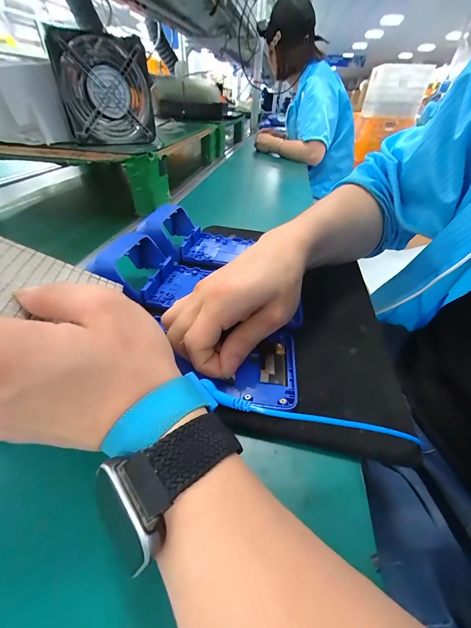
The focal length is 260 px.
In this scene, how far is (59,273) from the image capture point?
0.179m

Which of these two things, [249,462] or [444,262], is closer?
[249,462]

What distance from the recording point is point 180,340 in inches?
7.62

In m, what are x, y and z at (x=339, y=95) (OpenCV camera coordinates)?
(0.376, -0.792, 0.933)

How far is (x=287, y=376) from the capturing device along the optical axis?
0.688 ft

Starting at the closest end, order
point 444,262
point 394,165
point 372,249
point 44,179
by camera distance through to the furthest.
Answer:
point 444,262 → point 394,165 → point 372,249 → point 44,179

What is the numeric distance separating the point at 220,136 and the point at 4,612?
1241 mm

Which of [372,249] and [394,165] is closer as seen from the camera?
[394,165]

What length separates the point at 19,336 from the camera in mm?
99

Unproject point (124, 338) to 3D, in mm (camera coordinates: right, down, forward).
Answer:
(-52, 12, 121)

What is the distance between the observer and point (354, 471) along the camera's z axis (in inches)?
6.57

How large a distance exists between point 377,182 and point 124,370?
32.2 cm

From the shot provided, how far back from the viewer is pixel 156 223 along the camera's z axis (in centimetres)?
33.1

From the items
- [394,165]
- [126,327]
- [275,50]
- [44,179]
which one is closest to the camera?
[126,327]

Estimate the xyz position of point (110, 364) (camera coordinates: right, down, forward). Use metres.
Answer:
(-0.055, 0.022, 0.112)

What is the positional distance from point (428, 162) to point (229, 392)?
0.292 metres

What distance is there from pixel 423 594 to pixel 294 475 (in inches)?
8.22

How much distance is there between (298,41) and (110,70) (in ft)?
2.943

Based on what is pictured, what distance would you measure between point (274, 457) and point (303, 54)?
4.439 ft

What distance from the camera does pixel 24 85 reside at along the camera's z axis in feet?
1.352

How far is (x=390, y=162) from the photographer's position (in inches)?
11.19

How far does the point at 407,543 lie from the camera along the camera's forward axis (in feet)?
0.761

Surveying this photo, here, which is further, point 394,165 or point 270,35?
point 270,35
